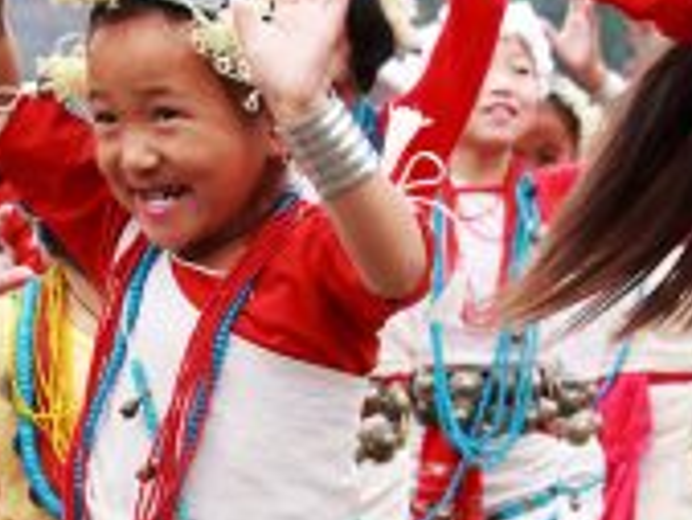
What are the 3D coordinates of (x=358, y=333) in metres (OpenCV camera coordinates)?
(0.02, 0.11, 5.46)

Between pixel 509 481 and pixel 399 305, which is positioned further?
pixel 509 481

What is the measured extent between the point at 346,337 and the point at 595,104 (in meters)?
6.44

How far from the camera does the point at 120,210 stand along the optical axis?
6.03 meters

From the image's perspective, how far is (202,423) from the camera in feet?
17.8

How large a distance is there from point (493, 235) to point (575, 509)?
73 cm

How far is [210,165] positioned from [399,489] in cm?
344

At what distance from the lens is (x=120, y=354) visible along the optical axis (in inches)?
222

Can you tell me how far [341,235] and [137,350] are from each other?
63 cm

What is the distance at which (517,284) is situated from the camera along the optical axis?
5.47 metres

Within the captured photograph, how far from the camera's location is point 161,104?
5.48m

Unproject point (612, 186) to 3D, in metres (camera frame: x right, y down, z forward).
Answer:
(0.38, -0.10, 5.38)

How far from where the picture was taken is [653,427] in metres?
11.7

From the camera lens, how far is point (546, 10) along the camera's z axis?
79.1 ft

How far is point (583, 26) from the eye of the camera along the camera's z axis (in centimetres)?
1160

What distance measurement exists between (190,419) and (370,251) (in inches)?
19.5

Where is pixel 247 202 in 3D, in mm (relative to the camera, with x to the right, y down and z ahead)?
(-145, -84, 5573)

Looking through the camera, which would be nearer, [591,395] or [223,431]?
[223,431]

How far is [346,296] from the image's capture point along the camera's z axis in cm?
535

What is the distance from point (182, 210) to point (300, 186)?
252 mm
